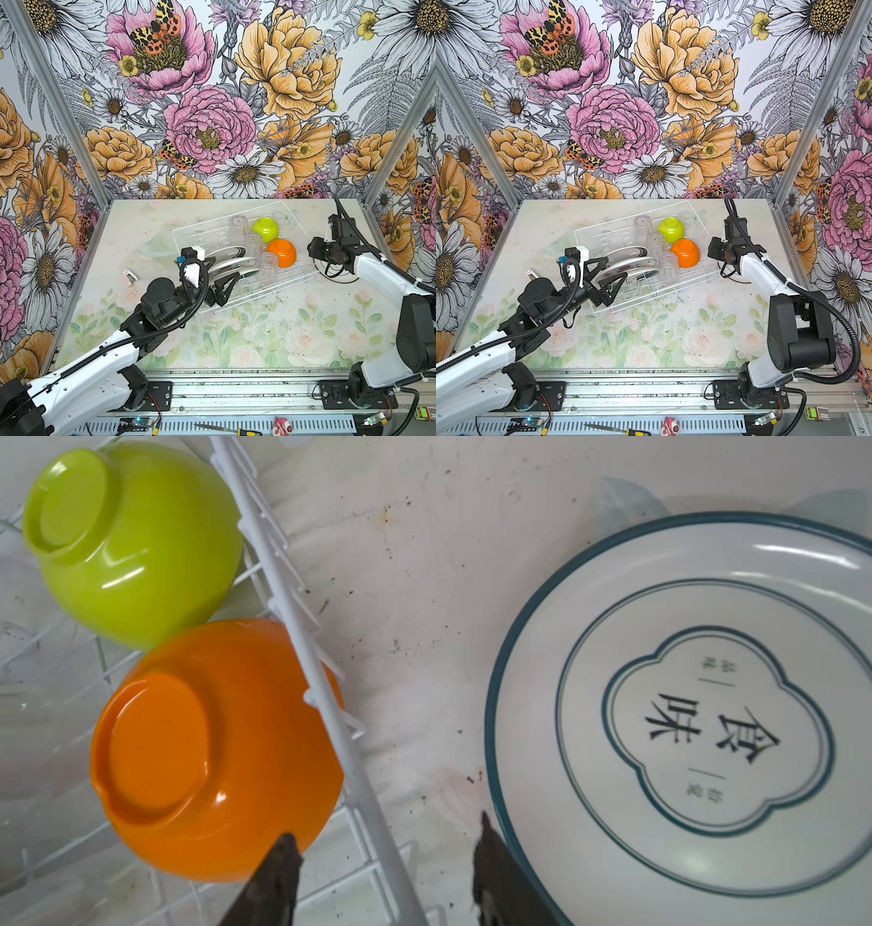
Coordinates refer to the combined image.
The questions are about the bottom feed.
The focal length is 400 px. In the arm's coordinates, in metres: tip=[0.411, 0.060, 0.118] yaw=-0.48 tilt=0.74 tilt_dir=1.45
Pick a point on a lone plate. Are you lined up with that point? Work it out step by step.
Lone plate: at (723, 717)
Spot straight below the gripper: (450, 783)
Offset right in the picture ≈ 0.114 m
Offset up in the picture ≈ 0.029 m
Picture right, in the arm's axes = (cos(yaw), sin(yaw)) = (cos(-0.48), sin(-0.48)) = (0.887, -0.462)
Picture up, in the arm's axes = (-sin(yaw), cos(yaw)) = (0.462, 0.887)
Move = offset right × picture right + offset up × picture up = 0.114 × (0.887, -0.462) + 0.029 × (0.462, 0.887) = (0.115, -0.027) m
Target = tip + move = (0.411, 0.060) + (0.115, -0.027) = (0.526, 0.033) m
Length of the move = √(0.115² + (-0.027)²) = 0.118 m
Lined up (within 0.02 m)? 0.118 ≥ 0.02, so no
